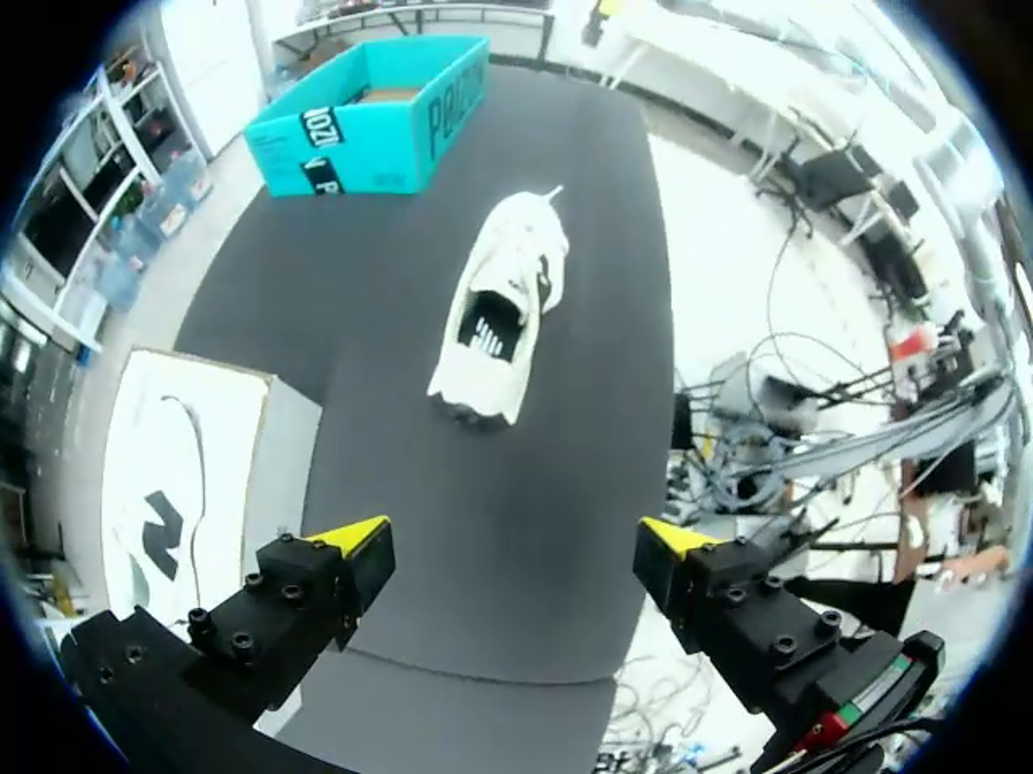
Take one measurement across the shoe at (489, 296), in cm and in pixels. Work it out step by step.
True size ≈ 7.7 cm
Edges: (457, 285), (542, 316)
Size in the image = √((542 − 457)² + (316 − 285)²) = 90 px
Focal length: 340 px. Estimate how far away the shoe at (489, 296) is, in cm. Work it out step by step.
Depth = focal length × true size ÷ size in the image = 340 × 7.7 ÷ 90 = 29.1 cm
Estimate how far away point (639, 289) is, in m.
0.417
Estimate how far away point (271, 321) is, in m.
0.339
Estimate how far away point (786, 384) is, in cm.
87.3
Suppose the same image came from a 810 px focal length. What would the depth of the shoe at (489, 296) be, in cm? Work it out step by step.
Depth = focal length × true size ÷ size in the image = 810 × 7.7 ÷ 90 = 69.3 cm
